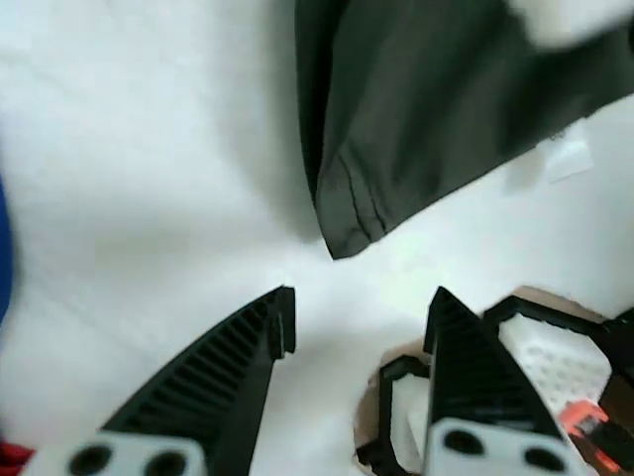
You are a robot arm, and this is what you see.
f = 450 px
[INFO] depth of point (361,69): 0.132 m
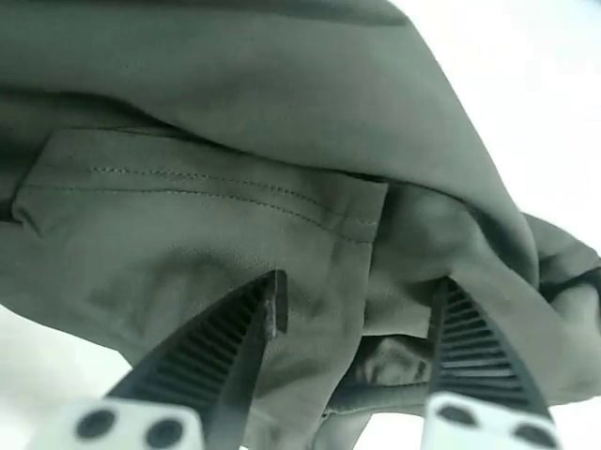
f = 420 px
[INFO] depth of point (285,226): 0.136 m
